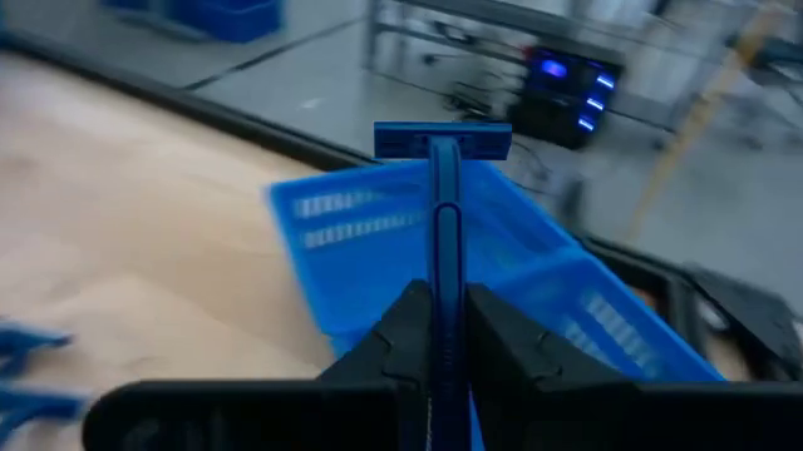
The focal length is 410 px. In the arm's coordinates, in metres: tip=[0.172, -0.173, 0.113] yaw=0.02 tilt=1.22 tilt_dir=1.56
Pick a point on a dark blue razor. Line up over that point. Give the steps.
Dark blue razor: at (437, 213)
Spot straight below the gripper: (443, 297)
Offset right in the picture ≈ -0.004 m
Offset up in the picture ≈ 0.012 m
Picture right, in the arm's axes = (cos(yaw), sin(yaw)) = (cos(0.02), sin(0.02)) = (1.000, 0.020)
Picture up, in the arm's axes = (-sin(yaw), cos(yaw)) = (-0.020, 1.000)
Move = offset right · picture right + offset up · picture up = -0.004 · (1.000, 0.020) + 0.012 · (-0.020, 1.000) = (-0.004, 0.012) m
Goal = tip + move = (0.172, -0.173) + (-0.004, 0.012) = (0.168, -0.161) m
Length of the move = √((-0.004)² + 0.012²) = 0.013 m
Already lined up (within 0.02 m)? 0.013 < 0.02, so yes
